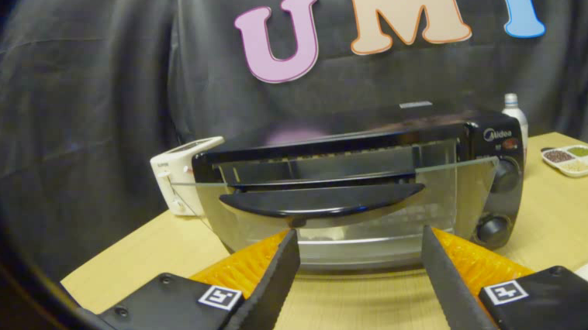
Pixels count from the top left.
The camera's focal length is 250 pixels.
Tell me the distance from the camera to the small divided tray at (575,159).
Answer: About 28.2 cm.
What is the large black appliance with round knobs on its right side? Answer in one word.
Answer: Oven
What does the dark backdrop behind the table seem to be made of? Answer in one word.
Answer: Fabric
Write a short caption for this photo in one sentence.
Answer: A gripper faces a black toaster oven on a light-coloured table in front of a dark curtain.
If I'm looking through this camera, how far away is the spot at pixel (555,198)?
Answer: About 25.3 cm.
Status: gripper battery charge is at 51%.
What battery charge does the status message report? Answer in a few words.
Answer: 51%
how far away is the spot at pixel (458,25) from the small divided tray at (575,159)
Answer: About 51.3 cm.
